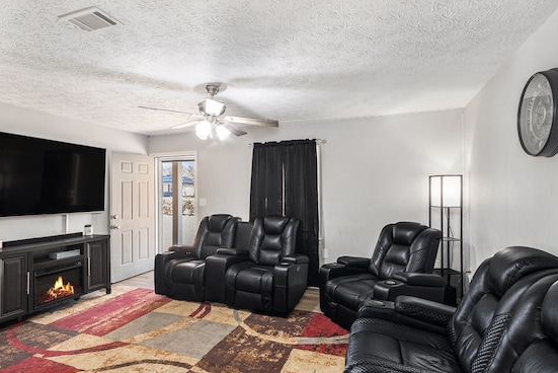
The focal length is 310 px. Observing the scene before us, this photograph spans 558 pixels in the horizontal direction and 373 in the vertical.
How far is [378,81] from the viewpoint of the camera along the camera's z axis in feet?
10.3

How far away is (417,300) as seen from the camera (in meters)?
2.28

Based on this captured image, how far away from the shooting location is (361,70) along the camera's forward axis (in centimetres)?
284

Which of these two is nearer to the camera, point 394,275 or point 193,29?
point 193,29

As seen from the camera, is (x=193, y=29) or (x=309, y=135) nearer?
(x=193, y=29)

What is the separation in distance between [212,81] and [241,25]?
3.46 ft

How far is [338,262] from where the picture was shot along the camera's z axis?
12.8 ft

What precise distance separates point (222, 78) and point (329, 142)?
2226mm

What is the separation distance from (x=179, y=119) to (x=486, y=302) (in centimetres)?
420

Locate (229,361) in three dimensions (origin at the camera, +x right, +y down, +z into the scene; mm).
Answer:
(-418, 1461, 2538)

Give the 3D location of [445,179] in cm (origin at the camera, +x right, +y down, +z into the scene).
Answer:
(202, -8, 384)

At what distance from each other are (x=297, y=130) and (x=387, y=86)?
71.0 inches

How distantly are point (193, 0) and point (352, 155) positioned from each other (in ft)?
10.8

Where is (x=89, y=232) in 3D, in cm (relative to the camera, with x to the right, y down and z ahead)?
(-276, 67, 438)

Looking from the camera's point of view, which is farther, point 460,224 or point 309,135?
point 309,135

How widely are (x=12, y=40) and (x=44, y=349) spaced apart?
8.51 feet

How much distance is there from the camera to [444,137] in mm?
4166

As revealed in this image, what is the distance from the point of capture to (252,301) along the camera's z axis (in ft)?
11.9

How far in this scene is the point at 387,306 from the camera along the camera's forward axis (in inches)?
90.7

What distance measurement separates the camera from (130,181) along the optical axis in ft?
17.0

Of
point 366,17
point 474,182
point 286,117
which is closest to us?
point 366,17

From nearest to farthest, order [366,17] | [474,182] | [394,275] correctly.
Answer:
[366,17] → [394,275] → [474,182]

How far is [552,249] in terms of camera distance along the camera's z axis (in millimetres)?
1929
